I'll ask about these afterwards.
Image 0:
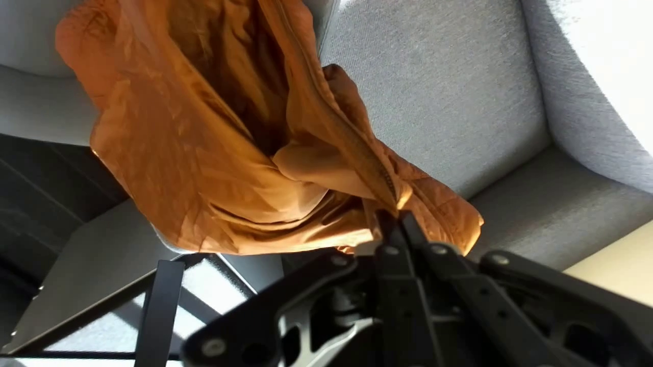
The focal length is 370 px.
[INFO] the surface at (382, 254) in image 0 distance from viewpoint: 0.125 m
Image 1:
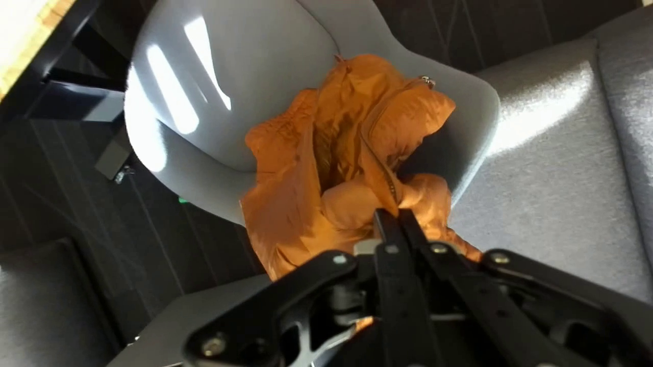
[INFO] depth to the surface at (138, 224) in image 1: 1.450 m
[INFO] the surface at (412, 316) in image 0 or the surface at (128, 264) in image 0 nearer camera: The surface at (412, 316) in image 0
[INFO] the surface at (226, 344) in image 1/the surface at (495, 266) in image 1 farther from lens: The surface at (495, 266) in image 1
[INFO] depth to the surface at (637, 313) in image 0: 0.095 m
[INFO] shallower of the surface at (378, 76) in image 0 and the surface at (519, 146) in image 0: The surface at (378, 76) in image 0
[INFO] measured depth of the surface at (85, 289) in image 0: 0.873 m
